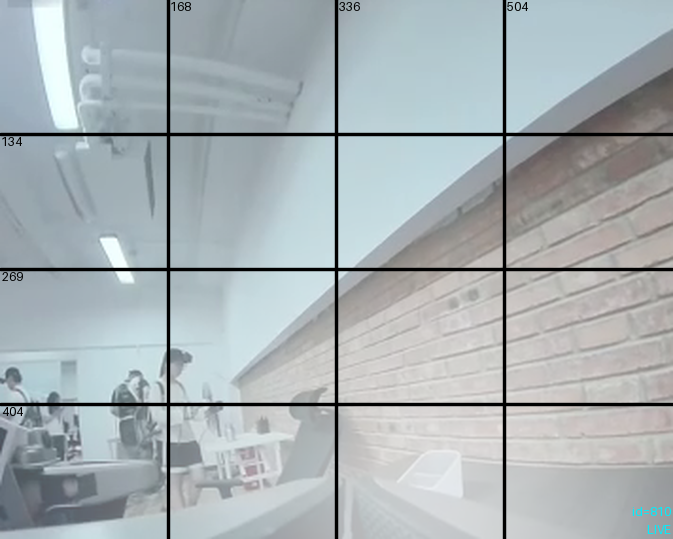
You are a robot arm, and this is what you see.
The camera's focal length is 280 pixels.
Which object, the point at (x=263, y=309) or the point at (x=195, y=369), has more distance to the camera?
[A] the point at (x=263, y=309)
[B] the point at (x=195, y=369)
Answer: B
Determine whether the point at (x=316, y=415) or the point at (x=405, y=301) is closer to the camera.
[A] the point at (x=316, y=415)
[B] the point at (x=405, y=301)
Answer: B
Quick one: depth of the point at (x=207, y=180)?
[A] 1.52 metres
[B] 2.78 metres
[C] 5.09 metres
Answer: B
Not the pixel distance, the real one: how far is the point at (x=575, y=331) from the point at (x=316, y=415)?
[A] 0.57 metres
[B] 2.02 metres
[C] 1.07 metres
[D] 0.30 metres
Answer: C
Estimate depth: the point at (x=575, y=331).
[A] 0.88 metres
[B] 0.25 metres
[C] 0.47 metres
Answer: C
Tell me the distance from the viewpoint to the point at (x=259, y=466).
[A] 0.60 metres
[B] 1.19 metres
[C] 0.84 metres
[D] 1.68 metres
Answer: D
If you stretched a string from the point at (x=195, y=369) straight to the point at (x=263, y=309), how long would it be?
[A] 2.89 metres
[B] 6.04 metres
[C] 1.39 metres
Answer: A
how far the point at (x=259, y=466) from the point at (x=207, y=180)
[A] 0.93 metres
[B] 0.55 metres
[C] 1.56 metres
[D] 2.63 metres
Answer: D
